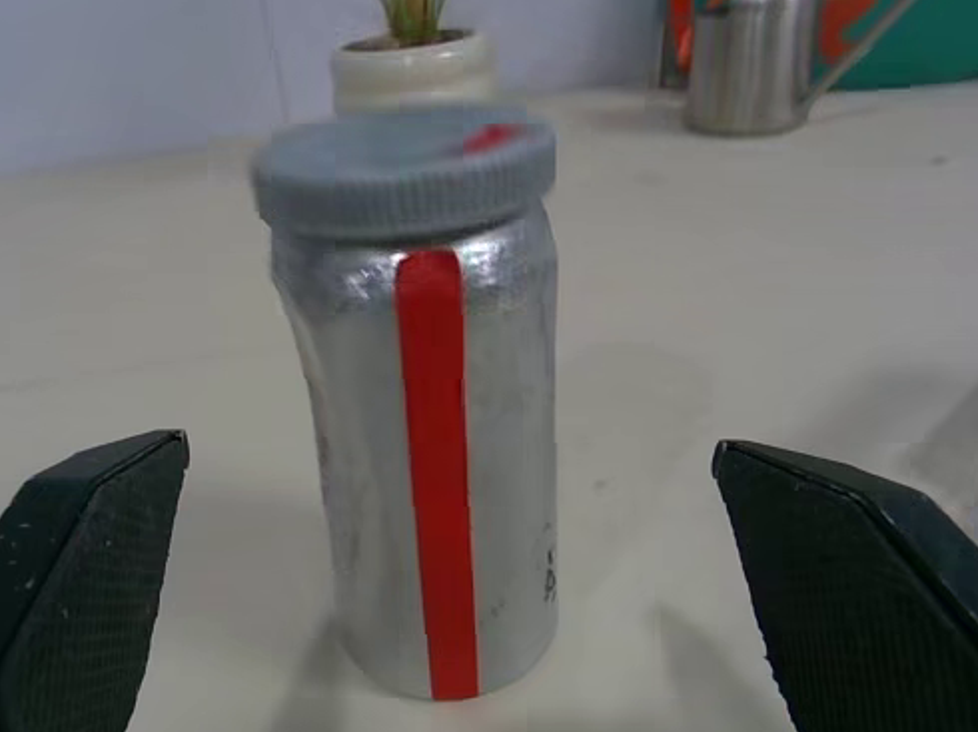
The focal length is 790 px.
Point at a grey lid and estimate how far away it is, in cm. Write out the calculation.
Location: (442, 170)
Opposite edges: (253, 190), (553, 158)
Size in the image = sqrt((553 - 253)^2 + (190 - 158)^2) = 302 px
Physical size: about 4.6 cm
Depth = focal length * physical size / size in the image = 790 * 4.6 / 302 = 12.0 cm
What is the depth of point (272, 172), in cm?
11.8
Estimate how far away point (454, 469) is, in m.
0.133
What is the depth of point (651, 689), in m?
0.159
